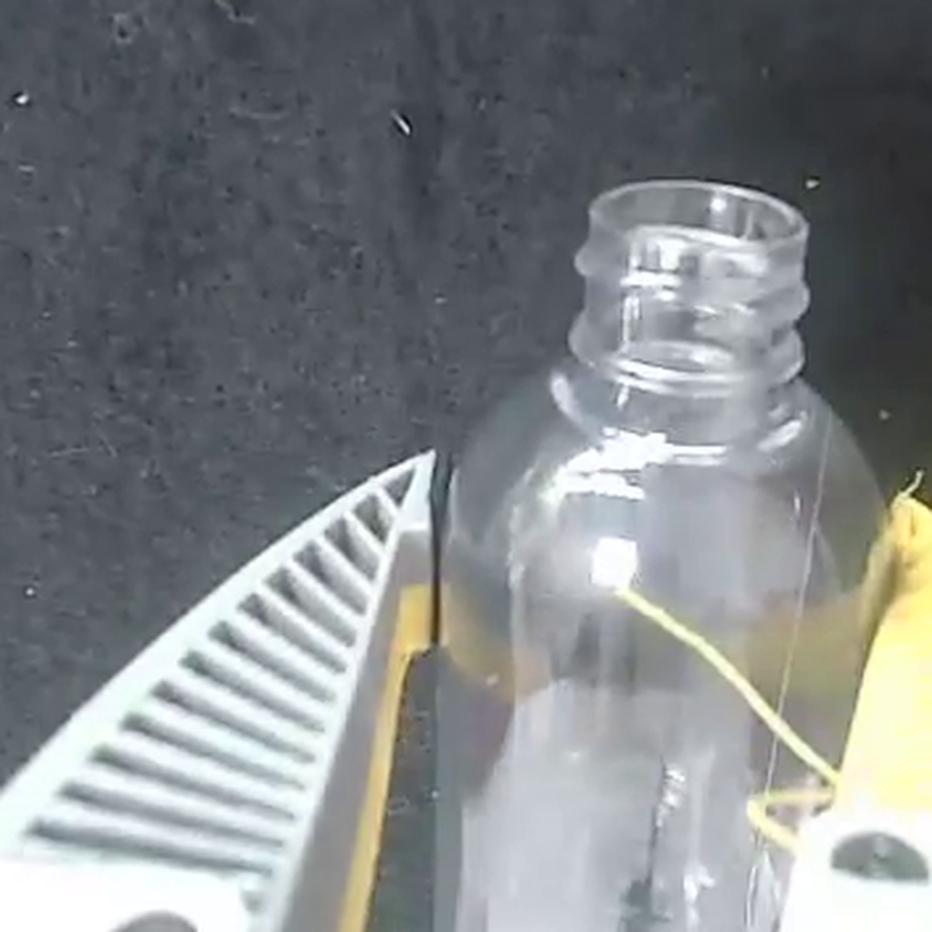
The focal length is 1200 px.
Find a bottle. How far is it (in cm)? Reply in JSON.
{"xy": [664, 513], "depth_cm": 9.8}
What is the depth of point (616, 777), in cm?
10.0
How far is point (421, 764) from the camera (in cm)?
14.5
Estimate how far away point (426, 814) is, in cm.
14.8
